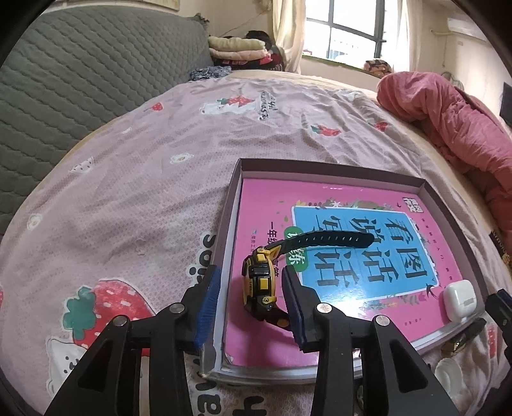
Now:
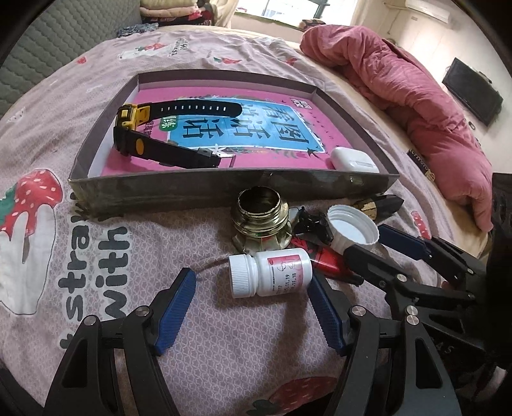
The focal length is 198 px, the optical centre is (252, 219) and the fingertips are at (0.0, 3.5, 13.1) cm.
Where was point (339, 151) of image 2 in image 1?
[451, 290]
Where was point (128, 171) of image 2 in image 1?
[261, 337]
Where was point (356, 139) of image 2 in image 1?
[460, 255]
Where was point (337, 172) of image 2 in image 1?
[450, 328]
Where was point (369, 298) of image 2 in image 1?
out of view
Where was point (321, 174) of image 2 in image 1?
[439, 336]
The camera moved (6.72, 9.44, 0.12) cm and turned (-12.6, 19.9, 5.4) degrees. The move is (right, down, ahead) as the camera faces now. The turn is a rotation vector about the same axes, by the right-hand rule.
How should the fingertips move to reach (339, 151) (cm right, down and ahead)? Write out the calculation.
Match in image 1: (451, 290)
Lens distortion: too large to triangulate
Depth by eye ≈ 18.3 cm
Right of the camera ≈ 9.0 cm
Down from the camera ≈ -7.1 cm
Offset = (right, down, depth) - fingertips = (9.0, -7.1, 18.3) - (0.0, 3.5, 13.1) = (9.0, -10.6, 5.2) cm
Between the fingers? no
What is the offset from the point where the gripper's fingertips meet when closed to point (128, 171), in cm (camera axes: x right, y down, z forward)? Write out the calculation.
Match in image 1: (261, 337)
Lens distortion: too large to triangulate
Depth by eye ≈ 13.3 cm
Right of the camera ≈ -10.0 cm
Down from the camera ≈ -3.9 cm
Offset = (right, down, depth) - fingertips = (-10.0, -3.9, 13.3) - (0.0, 3.5, 13.1) = (-10.0, -7.4, 0.2) cm
Between the fingers? no
